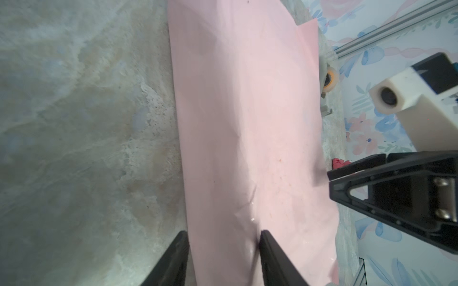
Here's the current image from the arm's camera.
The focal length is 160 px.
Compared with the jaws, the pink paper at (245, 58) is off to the right.
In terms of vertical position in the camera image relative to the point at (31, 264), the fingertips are further up.
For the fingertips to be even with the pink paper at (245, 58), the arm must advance 48 millimetres.
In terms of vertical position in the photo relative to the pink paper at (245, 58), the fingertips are further down.
